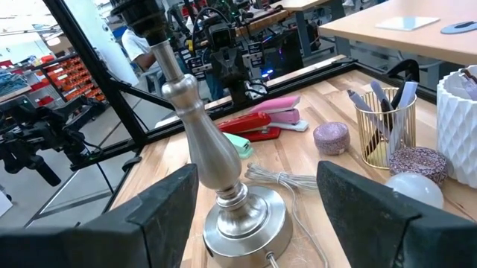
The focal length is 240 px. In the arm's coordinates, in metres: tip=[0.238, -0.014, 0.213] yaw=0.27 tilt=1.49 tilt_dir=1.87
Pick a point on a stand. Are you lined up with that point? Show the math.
Stand: at (223, 185)
Spot straight below the gripper: below the image
Error right in the image ≈ -0.067 m
Error up in the image ≈ 0.141 m
Image right, in the arm's axes = (cos(yaw), sin(yaw)) = (cos(0.27), sin(0.27)) = (0.964, 0.267)
Image up, in the arm's axes = (-sin(yaw), cos(yaw)) = (-0.267, 0.964)
Move = error right · image right + error up · image up = -0.067 · (0.964, 0.267) + 0.141 · (-0.267, 0.964) = (-0.102, 0.118) m
New position = tip + move = (0.238, -0.014) + (-0.102, 0.118) = (0.136, 0.104) m
Length of the move = √((-0.102)² + 0.118²) = 0.156 m
Lined up (within 0.02 m)? 0.156 ≥ 0.02, so no
